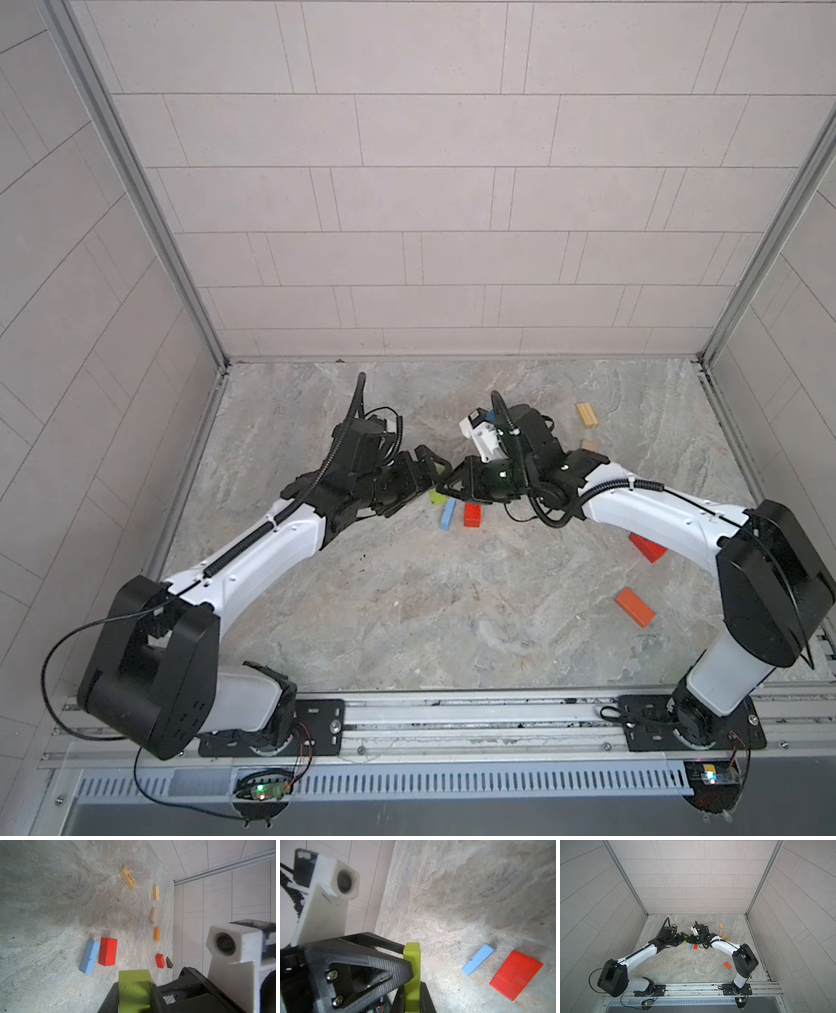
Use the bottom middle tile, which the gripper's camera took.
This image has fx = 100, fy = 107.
Q1. How far does the camera sit from the spot at (518, 949)? Measure in inches. Number only.
A1. 6.0

Q2. What is the distance between the camera and the lime green block at (416, 964)? Measure in inches. Number only.
A2. 3.2

Q3. Is it the spot at (430, 881) or the spot at (329, 846) that's farther from the camera?
A3. spot at (329, 846)

Q4. What's the depth to the spot at (452, 970)? Measure in inches. Number only.
A4. 8.7

Q5. is the camera less than 20 inches away from the spot at (516, 865)
Answer yes or no.
A5. yes

Q6. Looking at this photo, is the spot at (352, 962) farther from the camera than the spot at (365, 918)? Answer yes or no.
A6. no

